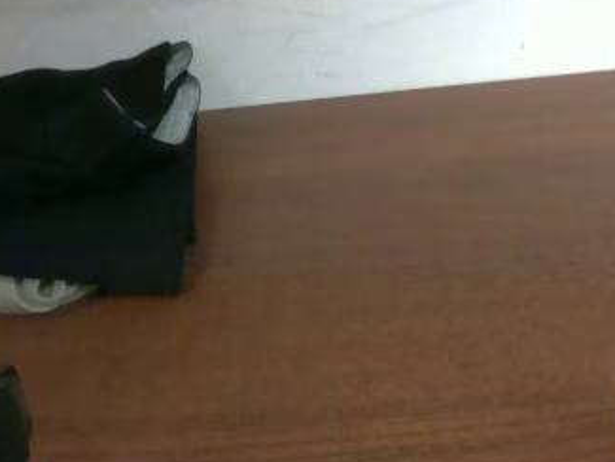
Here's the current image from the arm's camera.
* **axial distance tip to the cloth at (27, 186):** 28.5 cm
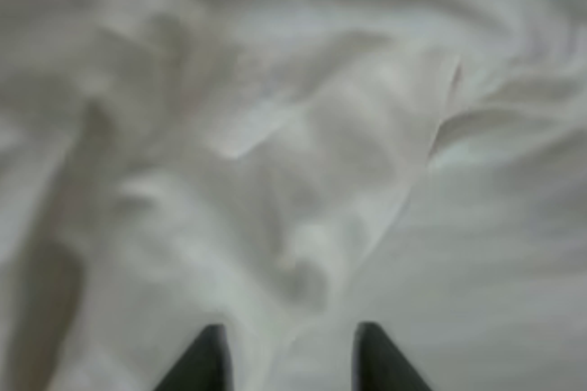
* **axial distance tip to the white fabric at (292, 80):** 9.3 cm
